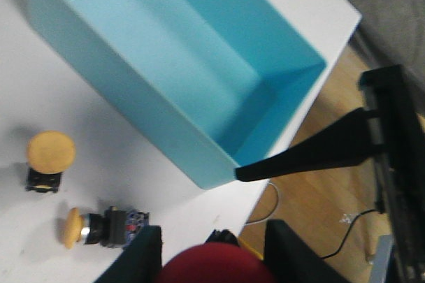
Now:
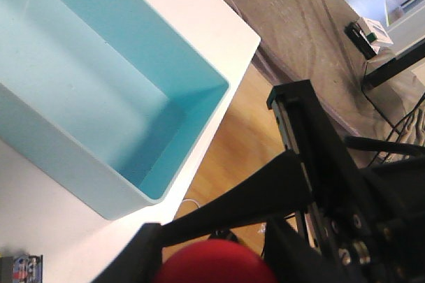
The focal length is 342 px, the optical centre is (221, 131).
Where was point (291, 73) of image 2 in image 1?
[392, 54]
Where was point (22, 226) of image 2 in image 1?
[132, 186]
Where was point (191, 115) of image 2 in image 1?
[283, 95]
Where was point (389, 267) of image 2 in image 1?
moved
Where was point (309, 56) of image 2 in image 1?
[415, 36]
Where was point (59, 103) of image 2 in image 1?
[163, 79]
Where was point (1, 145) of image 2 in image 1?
[117, 115]
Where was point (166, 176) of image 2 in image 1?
[257, 153]
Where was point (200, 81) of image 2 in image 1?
[295, 61]
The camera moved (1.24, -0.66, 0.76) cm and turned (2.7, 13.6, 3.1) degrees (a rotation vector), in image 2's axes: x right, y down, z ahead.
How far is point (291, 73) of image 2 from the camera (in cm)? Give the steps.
Same point in image 1: (392, 54)
Lens distortion: small
Corrected for the turn = (392, 54) rotated by (-2.7, -13.6, -3.1) degrees = (295, 70)
Disparity in x = 295 − 291 = 4 px, too small to triangulate
Estimated depth ≈ 100.2 cm
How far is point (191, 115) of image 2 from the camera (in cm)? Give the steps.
Same point in image 1: (283, 95)
Lens distortion: small
Corrected for the turn = (283, 95) rotated by (-2.7, -13.6, -3.1) degrees = (200, 111)
Disparity in x = 200 − 191 = 9 px, too small to triangulate
Estimated depth ≈ 53.3 cm
